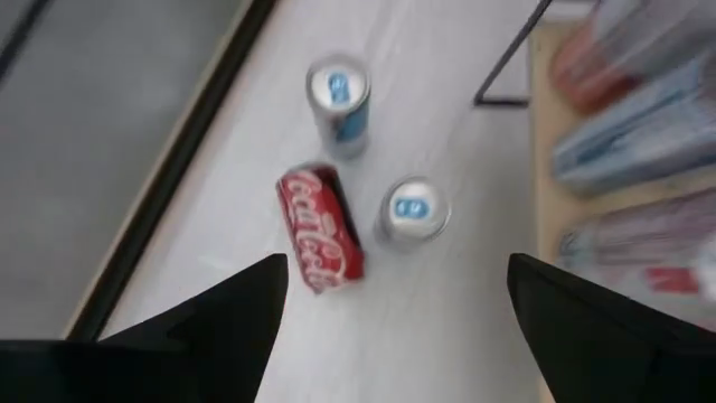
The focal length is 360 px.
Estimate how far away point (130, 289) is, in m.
0.392
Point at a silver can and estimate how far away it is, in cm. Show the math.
Location: (337, 77)
Opposite edges: (311, 105), (368, 105)
Size in the image = 368 - 311 = 57 px
Actual size: about 4.6 cm
Depth = focal length * actual size / size in the image = 360 * 4.6 / 57 = 29.1 cm
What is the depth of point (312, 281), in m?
0.338
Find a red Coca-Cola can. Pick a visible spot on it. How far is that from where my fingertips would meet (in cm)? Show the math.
Where the fingertips would meet: at (394, 268), depth: about 11.0 cm
Red Coca-Cola can: at (311, 197), depth: about 34.0 cm
Forward = object depth - fingertip depth = 34.0 - 11.0 = 23.0 cm
Right of the fingertips: about -5.6 cm
Down from the fingertips: about -2.6 cm
Straight-line distance = sqrt(forward^2 + right^2 + down^2) = sqrt(23.0^2 + (-5.6)^2 + (-2.6)^2) = 23.8 cm
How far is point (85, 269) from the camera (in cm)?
109.9
